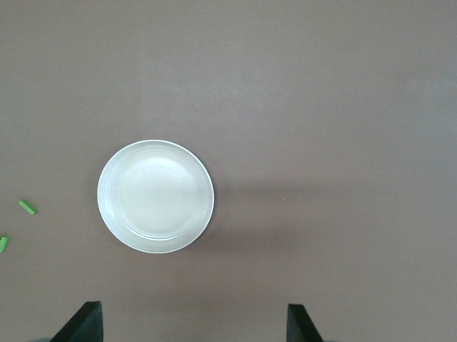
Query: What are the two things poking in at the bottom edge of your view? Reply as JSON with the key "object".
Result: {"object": "gripper fingers"}
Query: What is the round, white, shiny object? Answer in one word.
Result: Plate
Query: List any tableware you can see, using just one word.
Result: Plate
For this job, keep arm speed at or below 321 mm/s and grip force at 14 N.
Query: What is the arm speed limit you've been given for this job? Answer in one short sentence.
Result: The arm speed limit is 321 mm/s.
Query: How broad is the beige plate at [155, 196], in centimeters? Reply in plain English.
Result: Looks like 19.9 cm.
